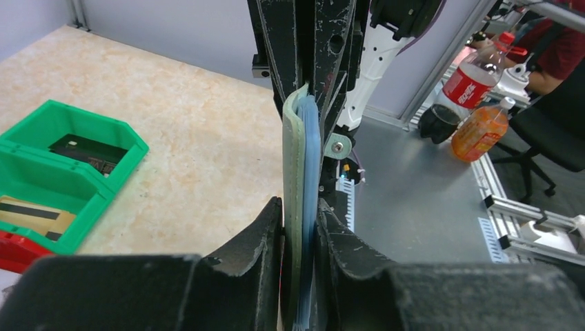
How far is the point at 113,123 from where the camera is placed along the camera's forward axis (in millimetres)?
544

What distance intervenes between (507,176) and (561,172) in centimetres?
78.3

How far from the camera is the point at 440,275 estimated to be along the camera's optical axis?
3.2 centimetres

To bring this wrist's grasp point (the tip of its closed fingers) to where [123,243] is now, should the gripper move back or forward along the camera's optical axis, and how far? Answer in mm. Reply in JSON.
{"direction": "forward", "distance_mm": 335}

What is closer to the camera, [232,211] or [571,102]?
[232,211]

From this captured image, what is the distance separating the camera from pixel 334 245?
0.281 ft

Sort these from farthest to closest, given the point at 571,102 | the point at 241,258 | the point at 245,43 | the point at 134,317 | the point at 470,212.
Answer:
the point at 571,102, the point at 245,43, the point at 470,212, the point at 241,258, the point at 134,317

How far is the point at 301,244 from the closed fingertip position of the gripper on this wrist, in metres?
0.040

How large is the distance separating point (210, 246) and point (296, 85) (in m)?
0.431

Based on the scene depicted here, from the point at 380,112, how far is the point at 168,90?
621 mm

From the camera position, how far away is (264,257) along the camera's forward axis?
0.077 meters

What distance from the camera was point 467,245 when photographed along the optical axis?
68.6 cm

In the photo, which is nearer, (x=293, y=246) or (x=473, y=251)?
(x=293, y=246)

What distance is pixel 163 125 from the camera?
67.5 centimetres

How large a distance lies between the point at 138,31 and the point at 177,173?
54.9cm

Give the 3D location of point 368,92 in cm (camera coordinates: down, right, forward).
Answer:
(-13.8, 13.4, 55.8)

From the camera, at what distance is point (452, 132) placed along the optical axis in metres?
0.881

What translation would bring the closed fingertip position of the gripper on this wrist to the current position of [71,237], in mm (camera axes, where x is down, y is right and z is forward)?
(86, -331, 283)

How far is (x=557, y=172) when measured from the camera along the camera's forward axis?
2648mm

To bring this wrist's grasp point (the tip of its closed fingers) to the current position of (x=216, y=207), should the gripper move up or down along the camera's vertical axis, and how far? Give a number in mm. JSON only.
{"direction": "down", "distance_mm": 61}

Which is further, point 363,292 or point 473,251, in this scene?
point 473,251

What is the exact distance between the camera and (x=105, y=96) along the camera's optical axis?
68.3 cm

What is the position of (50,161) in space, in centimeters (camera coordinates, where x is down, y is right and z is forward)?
(-0.6, -38.3, 45.7)

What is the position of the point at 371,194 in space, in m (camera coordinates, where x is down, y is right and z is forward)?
(0.068, 0.177, 0.710)

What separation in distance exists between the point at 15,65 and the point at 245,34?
54.1 cm

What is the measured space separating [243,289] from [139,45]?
1059mm

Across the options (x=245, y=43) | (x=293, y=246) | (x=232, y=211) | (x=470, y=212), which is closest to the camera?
(x=293, y=246)
